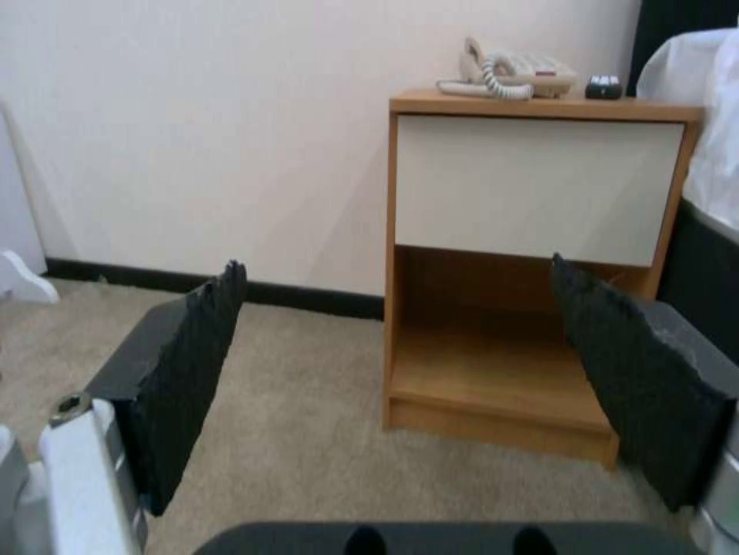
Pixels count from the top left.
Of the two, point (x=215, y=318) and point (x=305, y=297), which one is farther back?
point (x=305, y=297)

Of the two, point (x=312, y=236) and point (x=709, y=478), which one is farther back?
point (x=312, y=236)

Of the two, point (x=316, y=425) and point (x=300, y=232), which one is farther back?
point (x=300, y=232)

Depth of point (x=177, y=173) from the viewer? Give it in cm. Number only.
97.0

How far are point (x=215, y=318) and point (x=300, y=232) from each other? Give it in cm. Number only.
86.3

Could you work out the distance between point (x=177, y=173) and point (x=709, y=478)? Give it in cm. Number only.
108.5

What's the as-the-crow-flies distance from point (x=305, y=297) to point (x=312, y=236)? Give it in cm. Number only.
13.2

